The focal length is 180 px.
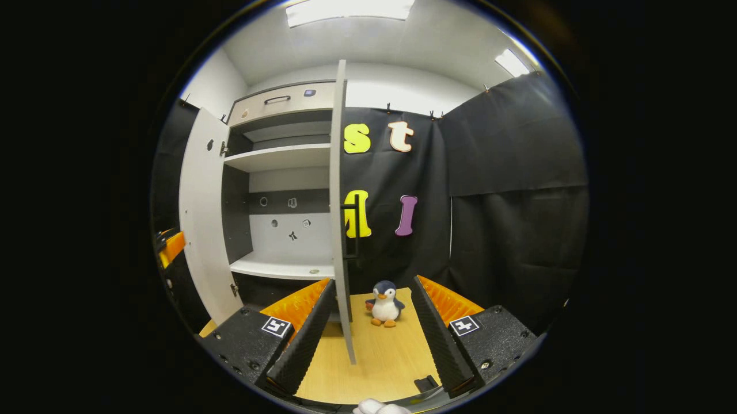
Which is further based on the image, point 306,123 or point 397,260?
point 397,260

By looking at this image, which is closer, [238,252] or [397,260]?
[238,252]

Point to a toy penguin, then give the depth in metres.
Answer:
[384,303], 0.636 metres

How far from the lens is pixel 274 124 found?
1.730 feet

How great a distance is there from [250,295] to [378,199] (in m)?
0.99

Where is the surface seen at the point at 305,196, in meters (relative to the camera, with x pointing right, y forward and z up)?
(-0.299, 0.777, 0.131)

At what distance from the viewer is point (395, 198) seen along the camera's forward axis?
1.14 meters

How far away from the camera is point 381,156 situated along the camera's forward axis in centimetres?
109.4

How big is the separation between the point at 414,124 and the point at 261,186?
116.3cm

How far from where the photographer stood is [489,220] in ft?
2.87

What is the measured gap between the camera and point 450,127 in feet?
3.36

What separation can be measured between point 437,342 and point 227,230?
0.81 meters

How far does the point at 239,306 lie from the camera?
46.6cm

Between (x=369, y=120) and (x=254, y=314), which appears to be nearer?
(x=254, y=314)

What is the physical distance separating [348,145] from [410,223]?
73.9cm

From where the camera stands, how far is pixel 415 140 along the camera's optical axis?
3.679ft

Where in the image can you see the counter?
(386, 362)

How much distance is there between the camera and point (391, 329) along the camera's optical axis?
568 millimetres

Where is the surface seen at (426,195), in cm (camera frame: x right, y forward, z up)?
(40.5, 117.7, 20.6)
